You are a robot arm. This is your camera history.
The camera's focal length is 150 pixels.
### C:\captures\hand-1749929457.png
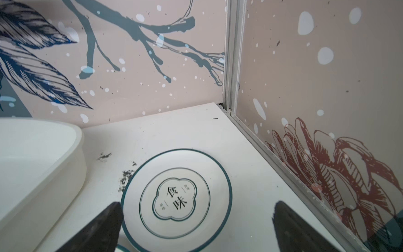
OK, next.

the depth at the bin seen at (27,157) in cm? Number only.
33

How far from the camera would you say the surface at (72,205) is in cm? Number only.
26

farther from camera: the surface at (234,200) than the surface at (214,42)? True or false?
False.

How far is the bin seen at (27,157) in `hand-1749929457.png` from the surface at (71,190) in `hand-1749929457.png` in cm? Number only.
19

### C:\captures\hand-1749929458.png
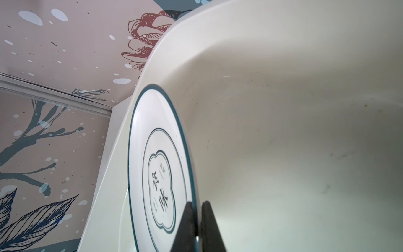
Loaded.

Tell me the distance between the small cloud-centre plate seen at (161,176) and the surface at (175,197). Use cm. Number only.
3

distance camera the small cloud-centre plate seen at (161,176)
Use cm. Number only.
16

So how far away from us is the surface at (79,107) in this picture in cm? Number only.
59

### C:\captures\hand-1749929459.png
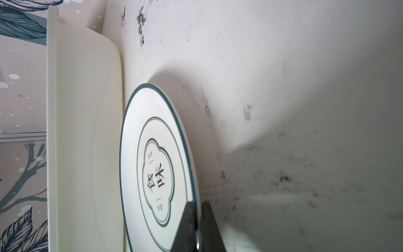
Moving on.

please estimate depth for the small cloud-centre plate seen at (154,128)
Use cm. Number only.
15

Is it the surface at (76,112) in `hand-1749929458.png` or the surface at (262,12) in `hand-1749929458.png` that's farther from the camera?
surface at (76,112) in `hand-1749929458.png`

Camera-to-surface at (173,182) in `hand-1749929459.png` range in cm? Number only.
13

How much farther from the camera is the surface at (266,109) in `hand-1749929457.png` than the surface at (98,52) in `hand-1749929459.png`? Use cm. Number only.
18

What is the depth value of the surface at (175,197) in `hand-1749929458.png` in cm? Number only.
14

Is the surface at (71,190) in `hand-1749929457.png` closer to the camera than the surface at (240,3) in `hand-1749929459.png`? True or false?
False.

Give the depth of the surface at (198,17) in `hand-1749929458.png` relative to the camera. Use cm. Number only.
14

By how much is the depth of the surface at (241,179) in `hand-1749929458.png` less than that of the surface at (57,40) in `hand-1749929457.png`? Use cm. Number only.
17

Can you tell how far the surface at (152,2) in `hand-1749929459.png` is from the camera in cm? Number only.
16

